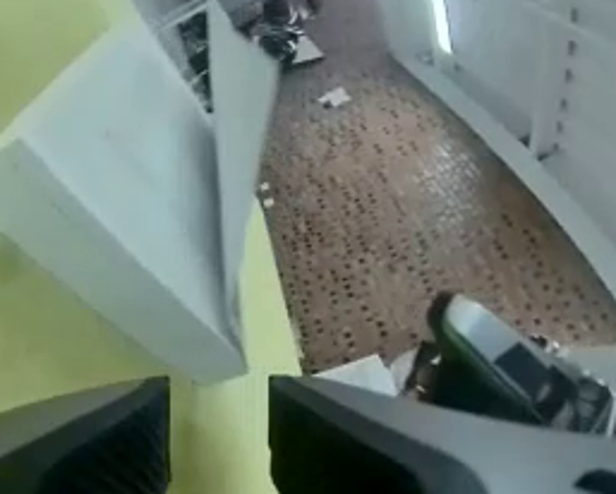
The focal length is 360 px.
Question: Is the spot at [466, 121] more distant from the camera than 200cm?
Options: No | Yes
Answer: Yes

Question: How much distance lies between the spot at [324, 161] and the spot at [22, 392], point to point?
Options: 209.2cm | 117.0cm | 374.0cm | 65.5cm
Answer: 374.0cm

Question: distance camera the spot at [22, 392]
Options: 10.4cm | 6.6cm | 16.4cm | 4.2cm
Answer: 10.4cm

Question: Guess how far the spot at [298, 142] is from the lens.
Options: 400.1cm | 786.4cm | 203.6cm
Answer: 400.1cm

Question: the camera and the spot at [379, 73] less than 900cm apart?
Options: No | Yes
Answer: Yes

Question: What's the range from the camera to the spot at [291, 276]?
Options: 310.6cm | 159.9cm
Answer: 310.6cm

